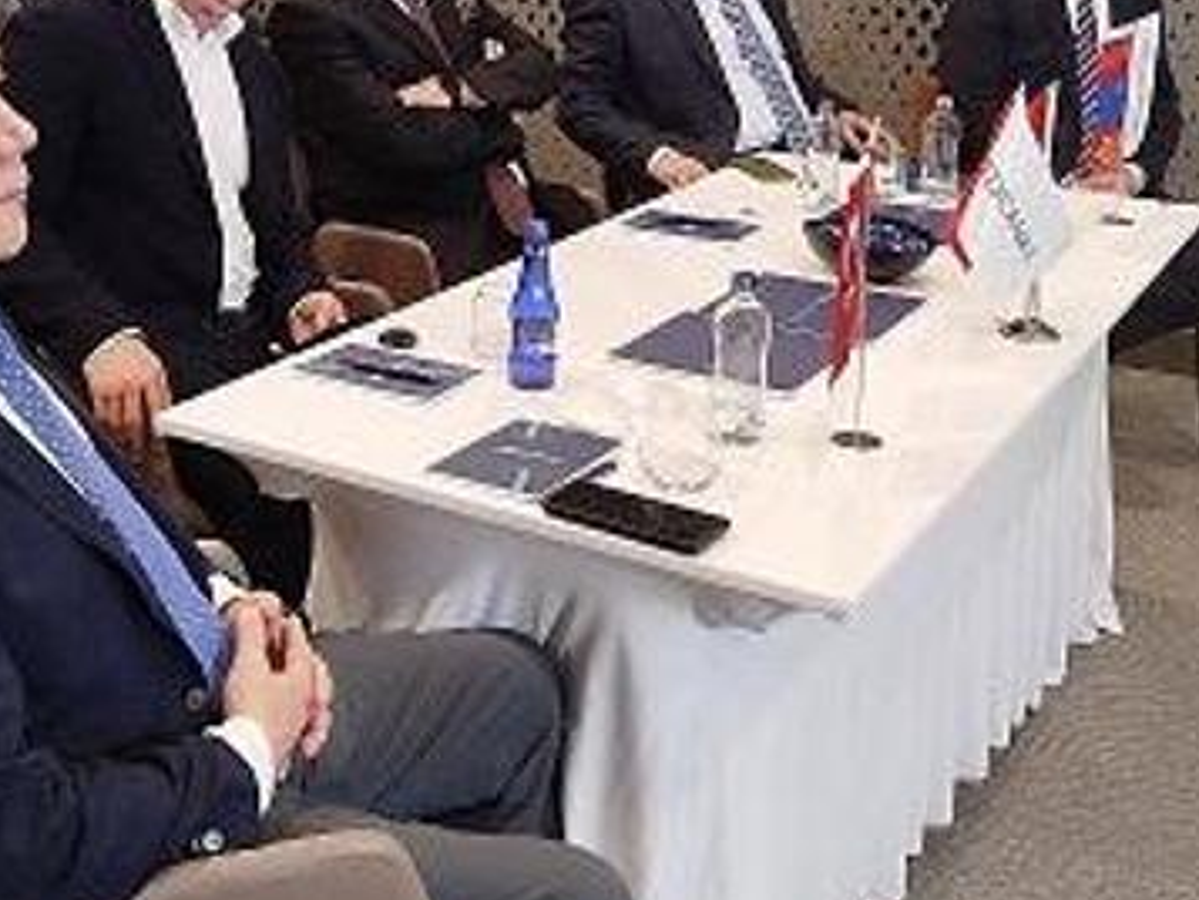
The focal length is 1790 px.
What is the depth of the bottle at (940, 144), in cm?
292.6
